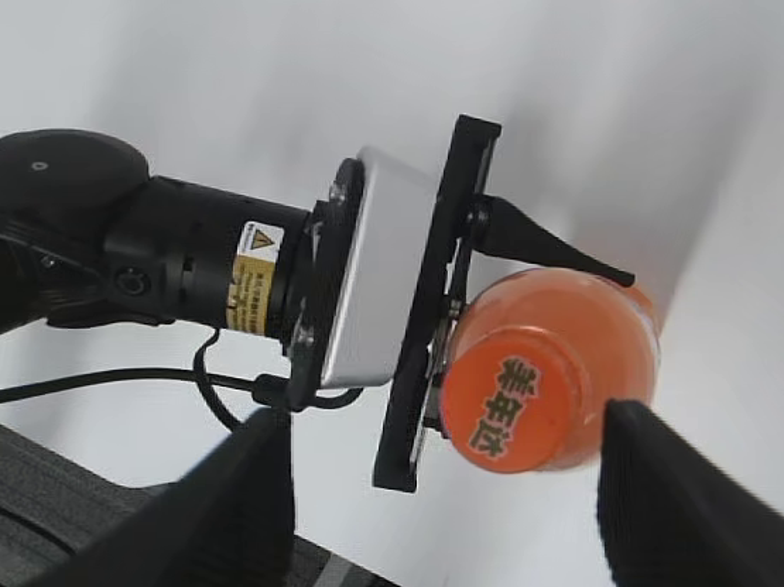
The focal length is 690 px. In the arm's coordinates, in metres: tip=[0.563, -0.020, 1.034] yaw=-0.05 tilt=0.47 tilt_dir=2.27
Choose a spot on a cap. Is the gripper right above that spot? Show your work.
Cap: pixel (512, 400)
Going straight down, the gripper lands at: (487, 423)
Error right in the image ≈ 0.006 m
Error up in the image ≈ 0.005 m
Image right, in the arm's axes = (cos(yaw), sin(yaw)) = (cos(-0.05), sin(-0.05)) = (0.999, -0.050)
Image up, in the arm's axes = (-sin(yaw), cos(yaw)) = (0.050, 0.999)
Move = error right × image right + error up × image up = 0.006 × (0.999, -0.050) + 0.005 × (0.050, 0.999) = (0.006, 0.005) m
Goal = tip + move = (0.563, -0.020) + (0.006, 0.005) = (0.569, -0.015) m
Length of the move = √(0.006² + 0.005²) = 0.008 m
Lined up (within 0.02 m)? 0.008 < 0.02, so yes
